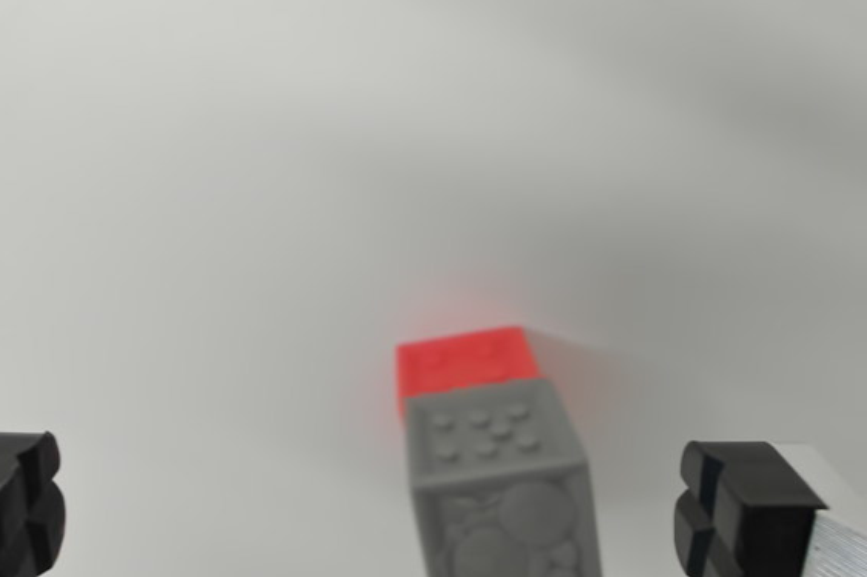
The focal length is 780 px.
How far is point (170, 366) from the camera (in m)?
0.335
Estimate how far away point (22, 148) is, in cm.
30.7
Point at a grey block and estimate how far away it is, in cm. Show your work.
Location: (499, 470)
Endpoints: (416, 515), (589, 488)
Size in the image = sqrt((589 - 416)^2 + (515 - 488)^2) = 175 px
Actual size: about 5.2 cm
Distance from the camera = focal length * actual size / size in the image = 780 * 5.2 / 175 = 23.2 cm
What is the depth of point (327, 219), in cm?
31.5
